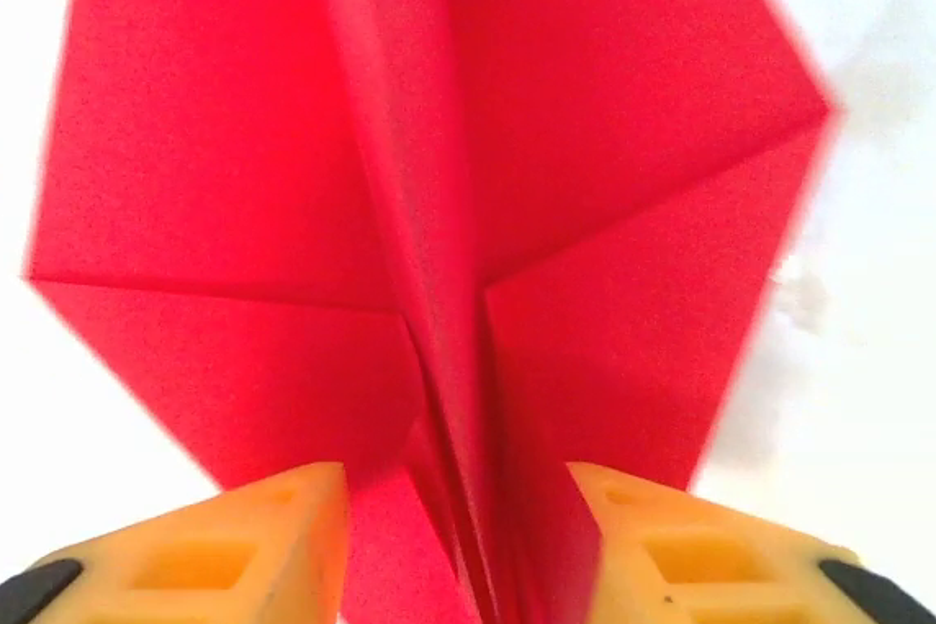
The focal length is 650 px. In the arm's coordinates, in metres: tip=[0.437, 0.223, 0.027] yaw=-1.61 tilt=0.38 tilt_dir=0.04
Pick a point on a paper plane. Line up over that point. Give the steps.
Paper plane: pixel (416, 144)
Going straight down, the gripper lands at: (453, 492)
Error right in the image ≈ -0.006 m
Error up in the image ≈ 0.050 m
Image right, in the arm's axes = (cos(yaw), sin(yaw)) = (cos(-1.61), sin(-1.61)) = (-0.039, -0.999)
Image up, in the arm's axes = (-sin(yaw), cos(yaw)) = (0.999, -0.039)
Move = error right · image right + error up · image up = -0.006 · (-0.039, -0.999) + 0.050 · (0.999, -0.039) = (0.050, 0.004) m
New position = tip + move = (0.437, 0.223) + (0.050, 0.004) = (0.487, 0.227) m
Length of the move = √(0.050² + 0.004²) = 0.050 m
Already lined up (within 0.02 m)? 0.050 ≥ 0.02, so no
